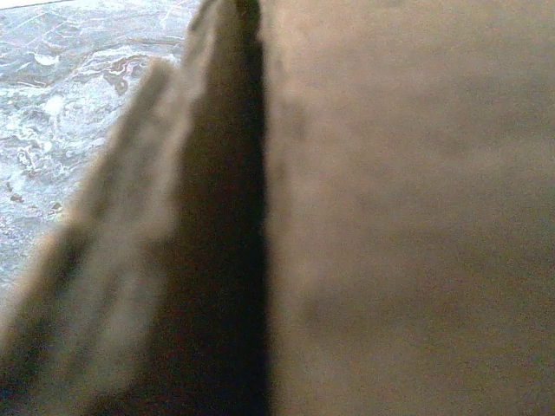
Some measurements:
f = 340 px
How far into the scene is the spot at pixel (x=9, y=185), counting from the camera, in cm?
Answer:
About 23 centimeters.
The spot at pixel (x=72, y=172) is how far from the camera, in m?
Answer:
Maybe 0.23 meters.
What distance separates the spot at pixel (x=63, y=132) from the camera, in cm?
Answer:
About 26 centimeters.
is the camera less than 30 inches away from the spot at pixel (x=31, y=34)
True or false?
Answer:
true
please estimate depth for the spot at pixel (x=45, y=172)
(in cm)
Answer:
I'd estimate 24 centimeters.
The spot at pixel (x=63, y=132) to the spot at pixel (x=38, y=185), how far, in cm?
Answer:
roughly 5 centimeters
